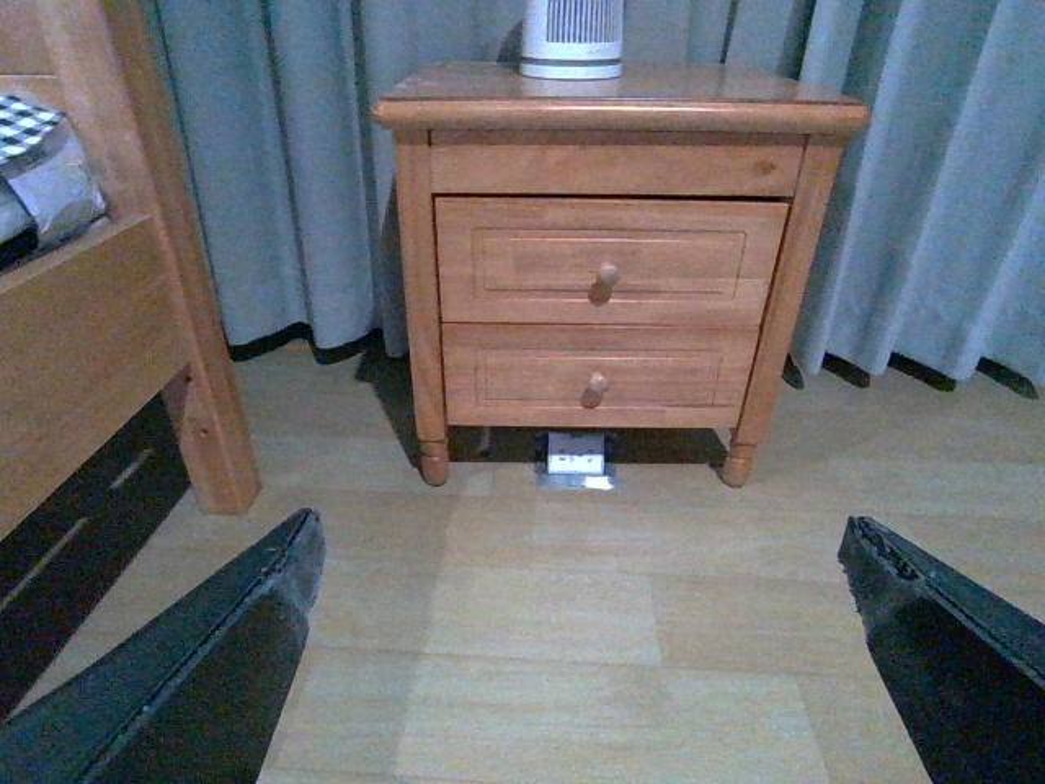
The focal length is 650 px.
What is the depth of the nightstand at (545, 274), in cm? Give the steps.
True span: about 43.4 cm
Endpoints: (404, 274), (806, 276)
Span in pixels = sqrt((806 - 404)^2 + (276 - 274)^2) = 402 px
Distance = focal length * true span / span in pixels = 650 * 43.4 / 402 = 70.2 cm
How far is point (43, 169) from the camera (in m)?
0.53
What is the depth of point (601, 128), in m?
0.61
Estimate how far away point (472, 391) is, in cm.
78.9
